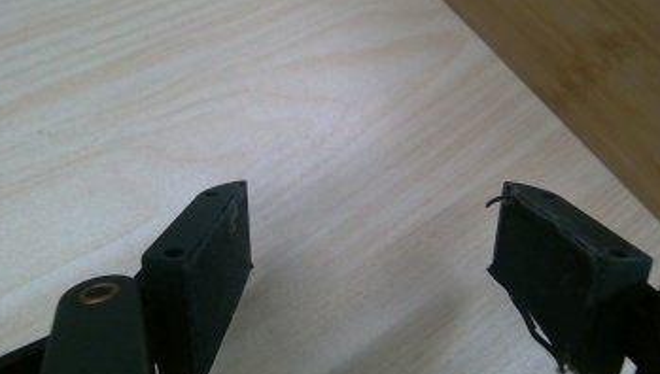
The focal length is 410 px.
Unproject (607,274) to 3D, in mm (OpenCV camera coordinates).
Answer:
(44, 14, 64)

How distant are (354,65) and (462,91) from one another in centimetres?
3.9

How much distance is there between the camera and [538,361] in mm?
107

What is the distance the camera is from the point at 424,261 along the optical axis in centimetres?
11.7

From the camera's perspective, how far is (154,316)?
0.219ft

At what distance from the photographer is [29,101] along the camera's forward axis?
0.13 meters

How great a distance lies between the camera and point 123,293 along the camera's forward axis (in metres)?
0.07

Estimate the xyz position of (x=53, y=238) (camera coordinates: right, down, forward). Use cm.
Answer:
(-7.5, 1.4, 11.3)

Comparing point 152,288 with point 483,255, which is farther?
point 483,255

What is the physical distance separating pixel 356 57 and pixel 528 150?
0.07 m

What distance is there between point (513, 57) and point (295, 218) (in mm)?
98

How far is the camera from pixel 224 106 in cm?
13.5

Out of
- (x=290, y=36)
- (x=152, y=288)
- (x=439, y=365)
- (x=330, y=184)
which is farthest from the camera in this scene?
(x=290, y=36)

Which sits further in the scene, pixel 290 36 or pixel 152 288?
pixel 290 36

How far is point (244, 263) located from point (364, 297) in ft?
0.11

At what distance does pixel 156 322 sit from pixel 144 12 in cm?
12.6

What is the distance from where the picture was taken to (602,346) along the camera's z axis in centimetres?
6.8

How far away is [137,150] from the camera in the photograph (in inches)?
4.99

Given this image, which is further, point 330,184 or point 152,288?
point 330,184

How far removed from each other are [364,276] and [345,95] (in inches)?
2.45

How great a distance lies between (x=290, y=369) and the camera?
103mm

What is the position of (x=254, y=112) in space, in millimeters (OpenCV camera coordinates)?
(-25, -24, 135)

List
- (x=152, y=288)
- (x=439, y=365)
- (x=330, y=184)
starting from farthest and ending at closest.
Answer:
(x=330, y=184)
(x=439, y=365)
(x=152, y=288)
